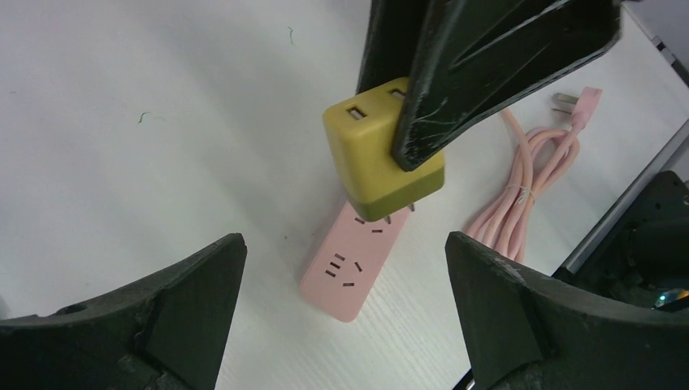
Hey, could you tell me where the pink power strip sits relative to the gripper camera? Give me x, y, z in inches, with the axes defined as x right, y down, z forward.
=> (-0.2, 2.0, 9.3)
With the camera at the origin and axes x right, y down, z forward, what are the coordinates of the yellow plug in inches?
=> (0.5, -0.1, 5.2)
